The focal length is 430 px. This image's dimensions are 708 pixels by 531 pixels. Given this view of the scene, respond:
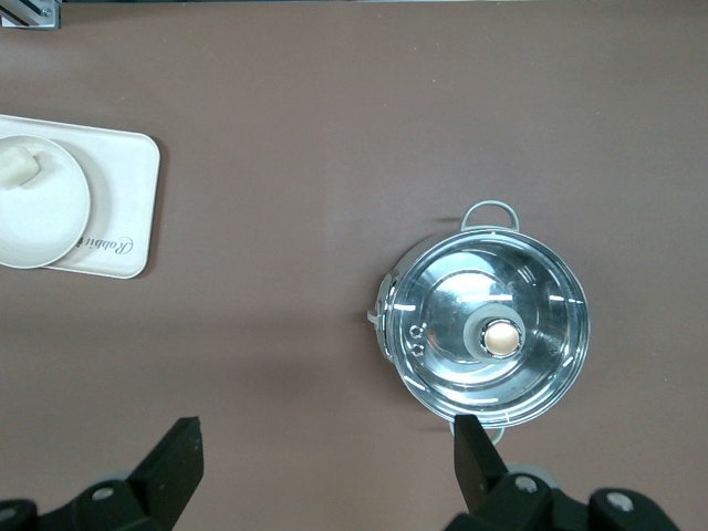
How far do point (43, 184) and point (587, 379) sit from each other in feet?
2.873

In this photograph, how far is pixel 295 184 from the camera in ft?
2.095

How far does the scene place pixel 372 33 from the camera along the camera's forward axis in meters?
0.629

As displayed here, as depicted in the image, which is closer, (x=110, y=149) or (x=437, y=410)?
(x=437, y=410)

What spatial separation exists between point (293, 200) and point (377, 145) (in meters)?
0.149

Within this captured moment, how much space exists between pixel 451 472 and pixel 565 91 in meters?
0.595

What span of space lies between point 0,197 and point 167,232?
0.264 meters

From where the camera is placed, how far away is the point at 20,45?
0.643 metres

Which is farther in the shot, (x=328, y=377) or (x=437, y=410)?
(x=328, y=377)

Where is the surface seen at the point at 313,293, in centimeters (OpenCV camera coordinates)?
(-6.5, 4.0, 64.3)

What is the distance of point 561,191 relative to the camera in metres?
0.629

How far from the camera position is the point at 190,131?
640 millimetres

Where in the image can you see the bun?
(18, 166)

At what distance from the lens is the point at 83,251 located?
25.48 inches

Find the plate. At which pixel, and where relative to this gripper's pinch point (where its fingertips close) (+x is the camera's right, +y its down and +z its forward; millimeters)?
(44, 221), offset (-466, -129, 484)

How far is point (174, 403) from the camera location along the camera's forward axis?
0.654 m

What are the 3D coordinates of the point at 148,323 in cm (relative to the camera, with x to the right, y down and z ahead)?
(-31.8, 8.6, 65.1)

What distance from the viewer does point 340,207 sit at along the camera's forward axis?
2.093ft
